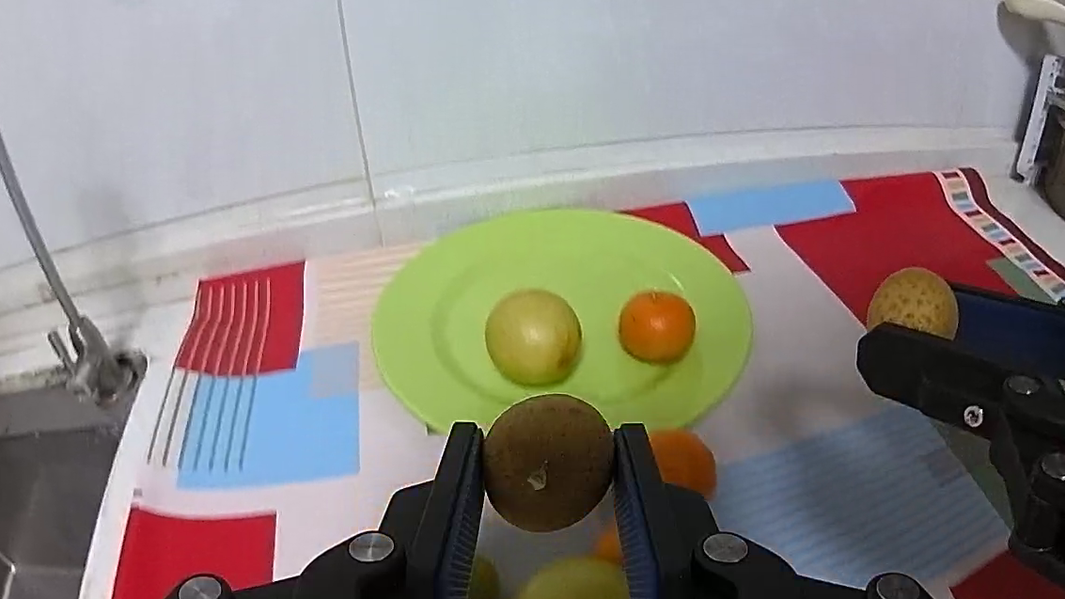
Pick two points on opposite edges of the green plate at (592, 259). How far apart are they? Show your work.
Actual span ~ 22.1 cm
Opposite edges: (373, 322), (750, 317)
Span in the image = sqrt((750 - 373)**2 + (322 - 317)**2) = 377 px
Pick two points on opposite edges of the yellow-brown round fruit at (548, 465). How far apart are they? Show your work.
Actual span ~ 2.8 cm
Opposite edges: (548, 394), (548, 530)
Span in the image = 530 - 394 = 136 px
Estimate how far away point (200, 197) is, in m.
0.369
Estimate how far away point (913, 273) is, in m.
0.131
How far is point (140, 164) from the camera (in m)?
0.339
